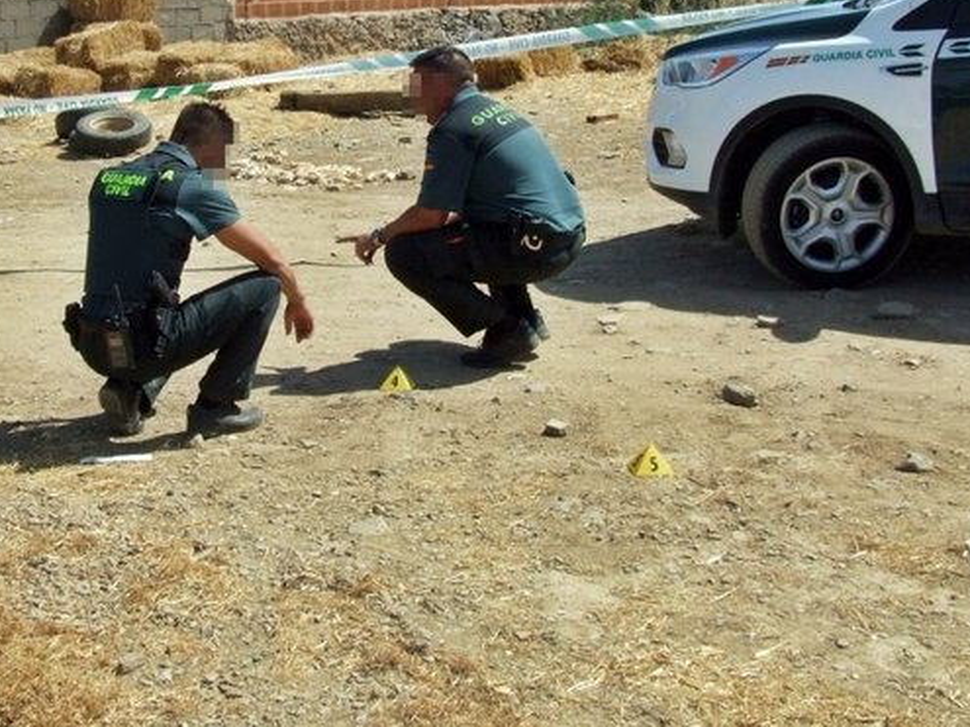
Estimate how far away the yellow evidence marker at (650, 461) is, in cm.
530.7
